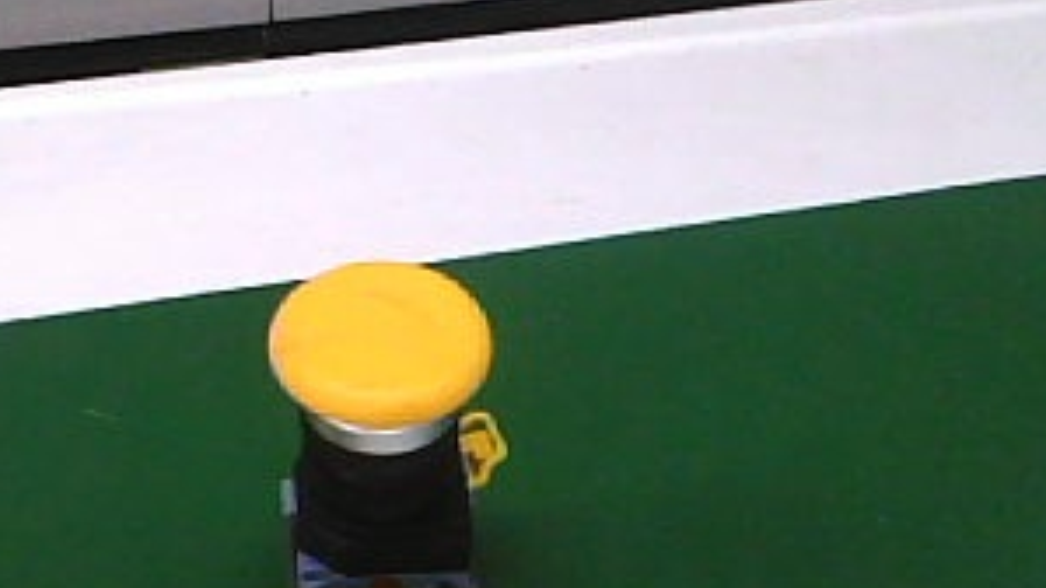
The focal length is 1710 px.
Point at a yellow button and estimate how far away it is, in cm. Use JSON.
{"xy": [376, 341], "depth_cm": 29.2}
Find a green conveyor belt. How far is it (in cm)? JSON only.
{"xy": [974, 463], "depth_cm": 36.7}
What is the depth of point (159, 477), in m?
0.37
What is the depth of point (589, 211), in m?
0.53
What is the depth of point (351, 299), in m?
0.30
